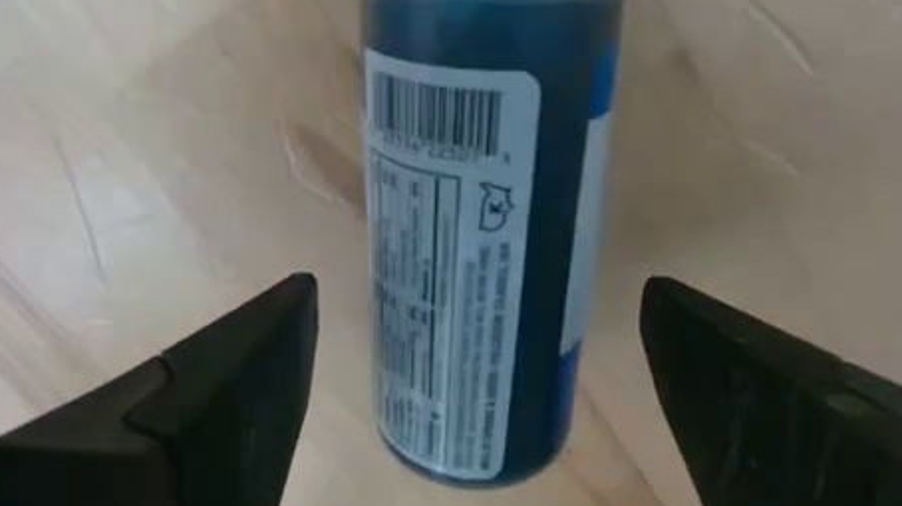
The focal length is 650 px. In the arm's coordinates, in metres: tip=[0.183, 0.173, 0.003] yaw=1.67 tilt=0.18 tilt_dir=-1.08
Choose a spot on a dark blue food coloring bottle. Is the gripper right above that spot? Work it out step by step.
Dark blue food coloring bottle: at (479, 231)
Spot straight below the gripper: (491, 296)
Offset right in the picture ≈ -0.001 m
Offset up in the picture ≈ 0.023 m
Picture right, in the arm's axes = (cos(yaw), sin(yaw)) = (cos(1.67), sin(1.67)) = (-0.099, 0.995)
Picture up, in the arm's axes = (-sin(yaw), cos(yaw)) = (-0.995, -0.099)
Move = offset right × picture right + offset up × picture up = -0.001 × (-0.099, 0.995) + 0.023 × (-0.995, -0.099) = (-0.023, -0.003) m
New position = tip + move = (0.183, 0.173) + (-0.023, -0.003) = (0.160, 0.170) m
Length of the move = √((-0.023)² + (-0.003)²) = 0.023 m
Lined up (within 0.02 m)? 0.023 ≥ 0.02, so no
